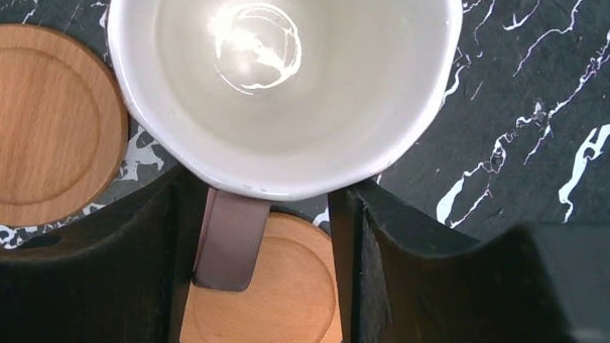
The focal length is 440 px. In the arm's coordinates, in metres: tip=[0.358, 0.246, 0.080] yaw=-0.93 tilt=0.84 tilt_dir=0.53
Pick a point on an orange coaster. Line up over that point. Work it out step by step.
Orange coaster: at (17, 121)
Where the gripper would land: (264, 163)
Gap right in the image ≈ -0.104 m
Gap up in the image ≈ 0.011 m
Image right, in the arm's axes = (cos(yaw), sin(yaw)) = (cos(-0.93), sin(-0.93)) = (0.598, -0.802)
Image up, in the arm's axes = (-sin(yaw), cos(yaw)) = (0.802, 0.598)
Move = gap right × image right + gap up × image up = -0.104 × (0.598, -0.802) + 0.011 × (0.802, 0.598) = (-0.053, 0.090) m
Target = tip + move = (0.358, 0.246) + (-0.053, 0.090) = (0.305, 0.336) m
Distance to move = √((-0.053)² + 0.090²) = 0.104 m
Lined up before the move (within 0.02 m)? 0.104 ≥ 0.02, so no
